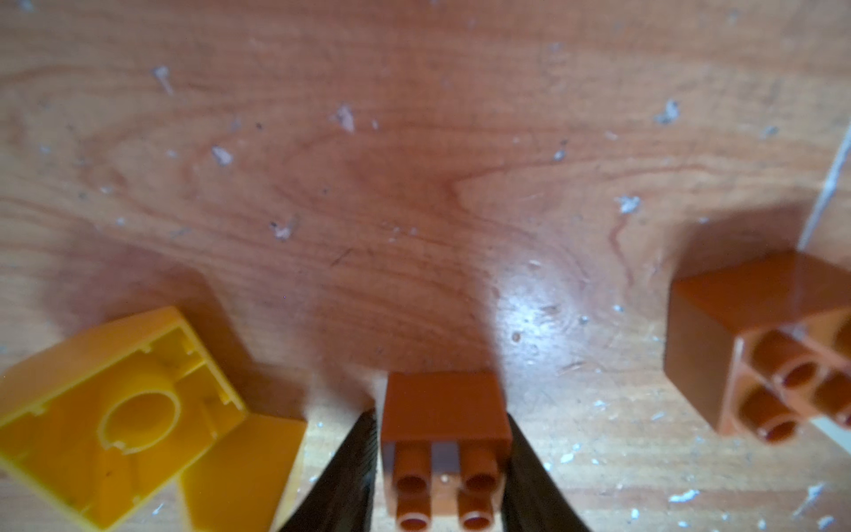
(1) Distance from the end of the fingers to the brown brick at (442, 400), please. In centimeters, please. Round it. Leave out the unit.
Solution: 2
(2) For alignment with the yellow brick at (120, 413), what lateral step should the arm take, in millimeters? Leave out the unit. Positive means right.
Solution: -67
